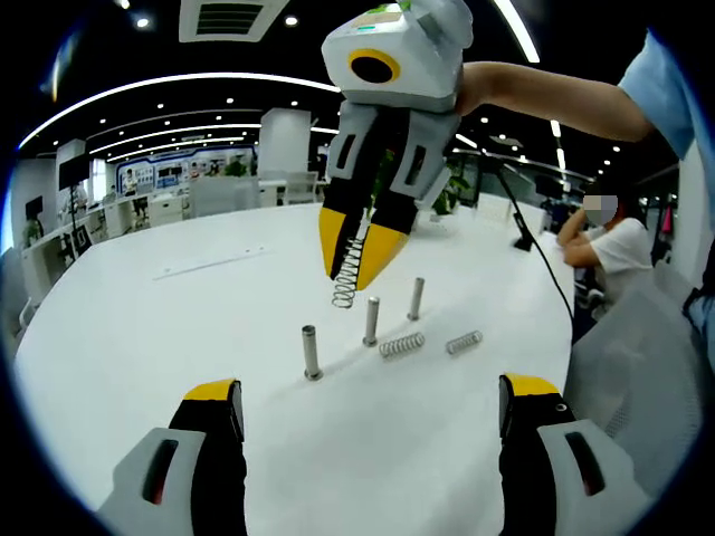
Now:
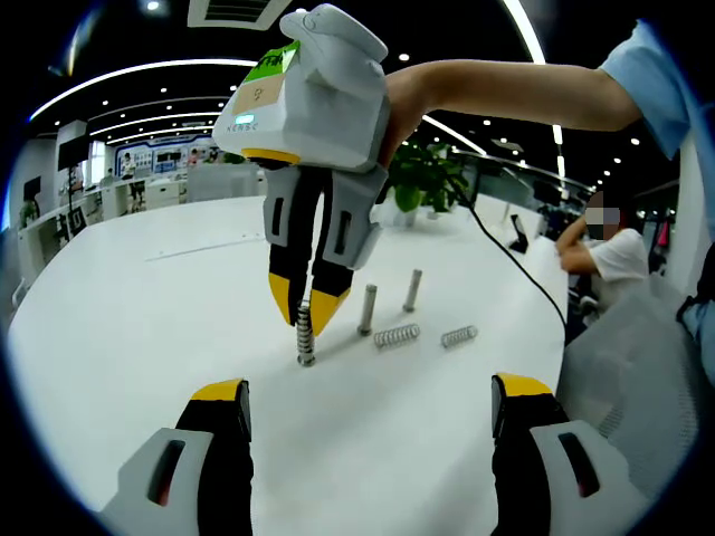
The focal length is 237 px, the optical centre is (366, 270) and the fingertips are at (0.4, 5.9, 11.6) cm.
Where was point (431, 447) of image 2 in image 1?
[438, 454]
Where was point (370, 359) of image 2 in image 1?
[376, 369]
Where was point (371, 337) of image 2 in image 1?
[376, 348]
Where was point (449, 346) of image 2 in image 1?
[454, 353]
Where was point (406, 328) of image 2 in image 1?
[410, 338]
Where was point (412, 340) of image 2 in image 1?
[417, 348]
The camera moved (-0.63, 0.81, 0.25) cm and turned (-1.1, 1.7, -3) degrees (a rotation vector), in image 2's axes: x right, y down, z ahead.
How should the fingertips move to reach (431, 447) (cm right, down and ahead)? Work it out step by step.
In image 1: (438, 454)
Lens distortion: large, but it mostly cancels out here
Corrected for the turn = (438, 454) rotated by (1.1, -1.7, 3) degrees = (420, 449)
Shift in x = 420 - 431 = -11 px
Pixels from centre = 420 - 366 = 54 px
Depth = (focal length * move right - pixels from centre * move ahead) / shift = (237 * (-0.63) - 54 * 0.25) / (-11) = (-149.31 - 13.5) / (-11) = -162.81 / (-11) = 14.8 cm
Right of the camera ~ 5.3 cm
Down from the camera ~ 14.4 cm
Offset = (right, down, depth) - fingertips = (5.3, 14.4, 14.8) - (0.4, 5.9, 11.6) = (4.9, 8.5, 3.2) cm
Is that point where the fingertips would close? no
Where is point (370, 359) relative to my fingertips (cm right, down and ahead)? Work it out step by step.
In image 1: (376, 369)
Lens distortion: small
Corrected for the turn = (376, 369) rotated by (1.1, -1.7, 3) degrees = (364, 364)
Shift in x = 364 - 370 = -6 px, too small to triangulate
Depth ~ 22.8 cm
Right of the camera ~ 0.4 cm
Down from the camera ~ 8.9 cm
Offset = (right, down, depth) - fingertips = (0.4, 8.9, 22.8) - (0.4, 5.9, 11.6) = (0.0, 3.0, 11.2) cm
Is that point where the fingertips would close? no
